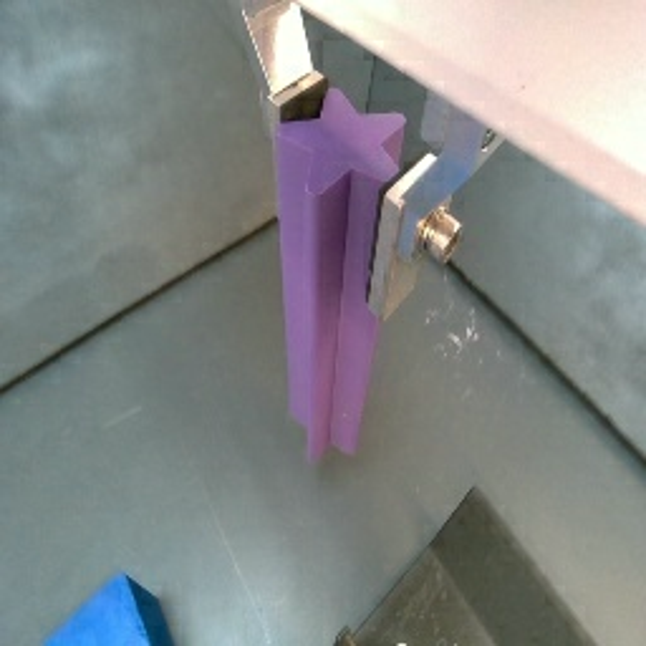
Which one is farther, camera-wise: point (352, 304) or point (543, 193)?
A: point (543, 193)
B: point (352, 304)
A
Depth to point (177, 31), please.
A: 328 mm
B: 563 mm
A
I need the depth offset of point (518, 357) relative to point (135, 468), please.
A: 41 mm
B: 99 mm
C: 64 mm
A
